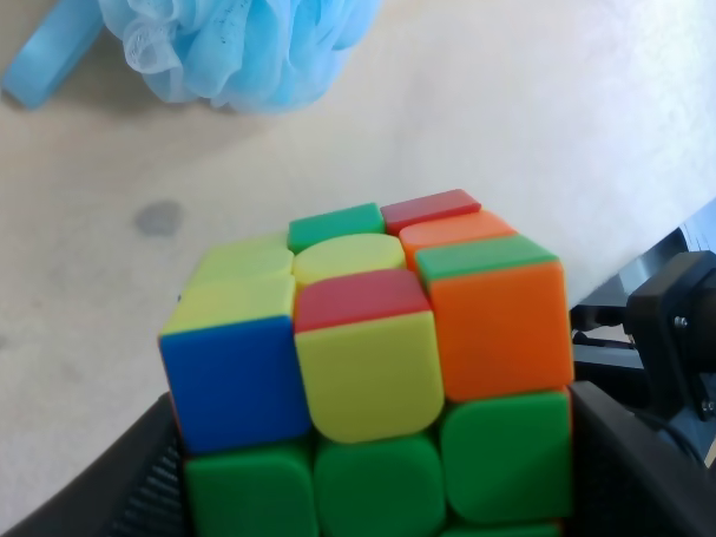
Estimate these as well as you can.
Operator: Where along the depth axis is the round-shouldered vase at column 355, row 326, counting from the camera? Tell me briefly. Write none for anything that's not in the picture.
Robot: none
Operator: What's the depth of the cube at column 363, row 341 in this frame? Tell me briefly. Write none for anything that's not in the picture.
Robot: That's 0.093 m.
